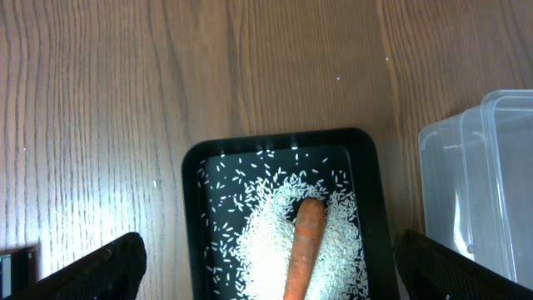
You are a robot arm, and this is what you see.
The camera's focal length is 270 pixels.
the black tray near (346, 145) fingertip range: 22 centimetres
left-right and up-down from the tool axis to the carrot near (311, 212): right 4 centimetres; down 10 centimetres
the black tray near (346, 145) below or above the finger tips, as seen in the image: above
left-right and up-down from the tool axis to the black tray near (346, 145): right 9 centimetres; down 5 centimetres
